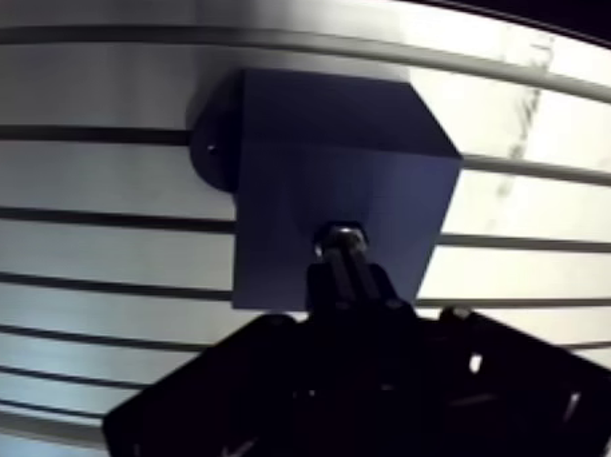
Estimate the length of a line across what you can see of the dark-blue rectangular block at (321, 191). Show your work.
Physical span: about 7.4 cm
Opposite edges: (236, 189), (450, 196)
Span in pixels = sqrt((450 - 236)^2 + (196 - 189)^2) = 214 px
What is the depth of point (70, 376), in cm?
34.6
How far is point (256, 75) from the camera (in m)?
0.206
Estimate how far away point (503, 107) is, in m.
0.223
